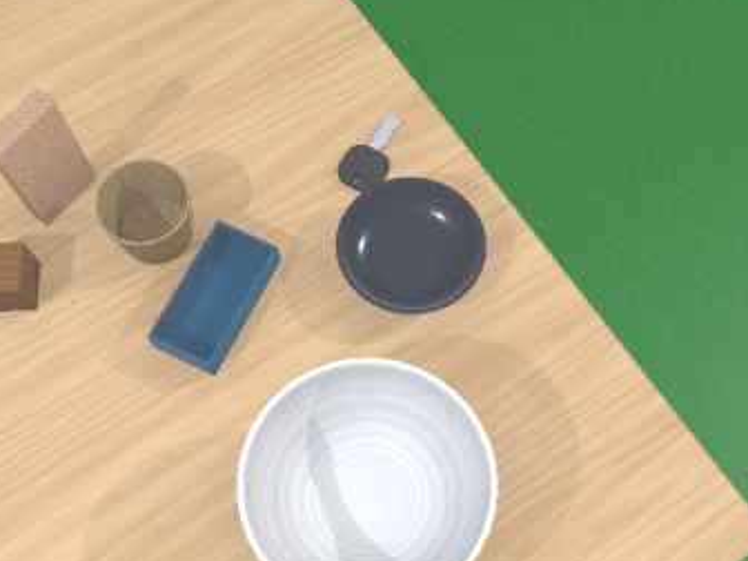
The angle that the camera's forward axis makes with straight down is 23°.
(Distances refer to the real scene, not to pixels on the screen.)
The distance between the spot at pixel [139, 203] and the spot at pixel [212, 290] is 6.8 centimetres.
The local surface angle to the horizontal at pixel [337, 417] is 50°.
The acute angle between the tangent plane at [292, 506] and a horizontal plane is 43°.
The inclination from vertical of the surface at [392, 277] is 88°.
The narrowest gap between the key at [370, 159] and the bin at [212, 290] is 5.9 centimetres.
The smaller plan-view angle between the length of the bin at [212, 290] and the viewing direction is 26°.
